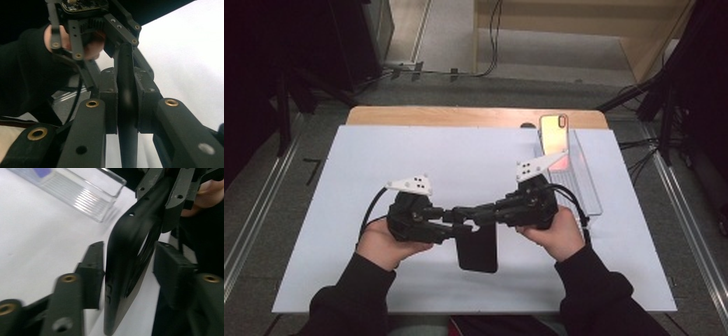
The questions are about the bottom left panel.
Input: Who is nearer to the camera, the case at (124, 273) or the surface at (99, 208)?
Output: The case at (124, 273) is closer.
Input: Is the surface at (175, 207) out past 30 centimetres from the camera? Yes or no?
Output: No
